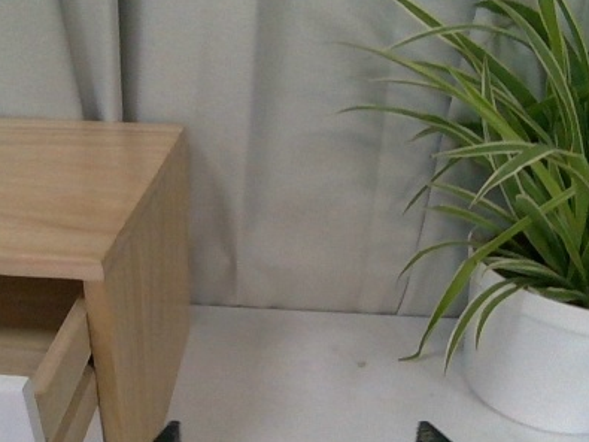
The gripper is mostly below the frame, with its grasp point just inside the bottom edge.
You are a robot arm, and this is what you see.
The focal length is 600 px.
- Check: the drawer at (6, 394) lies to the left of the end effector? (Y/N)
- Y.
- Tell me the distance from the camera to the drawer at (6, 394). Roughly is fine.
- Approx. 9 in.
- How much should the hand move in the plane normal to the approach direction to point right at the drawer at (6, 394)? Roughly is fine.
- 4 in left and 3 in down.
